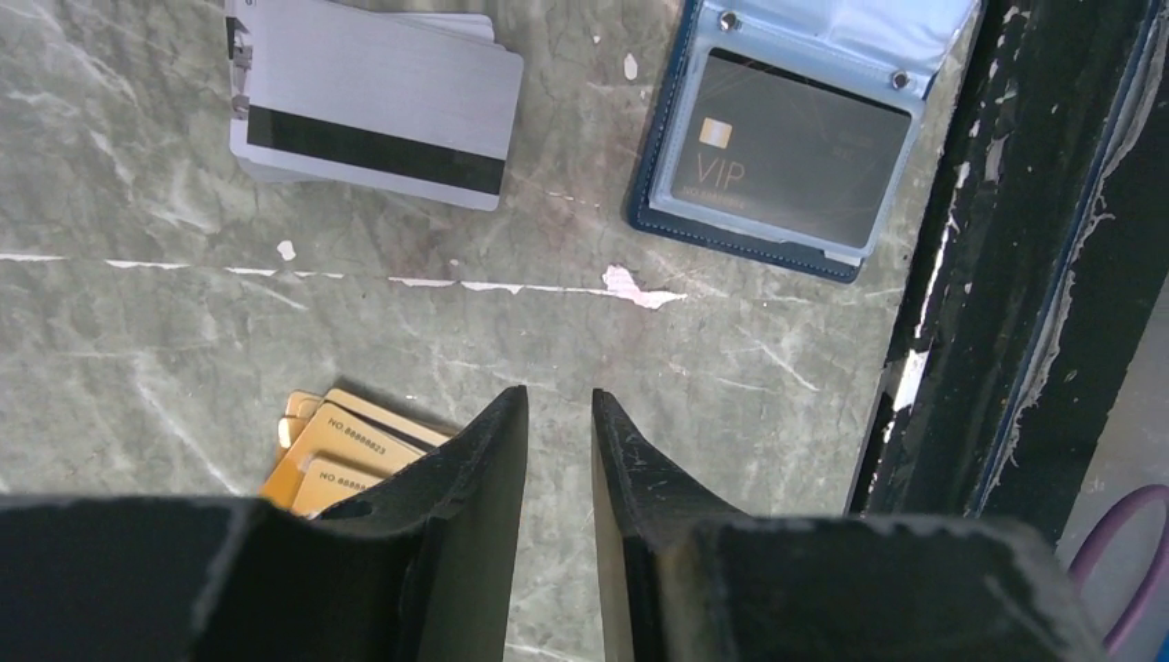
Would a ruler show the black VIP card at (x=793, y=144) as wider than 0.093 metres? No
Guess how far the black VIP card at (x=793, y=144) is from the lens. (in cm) 22.0 centimetres
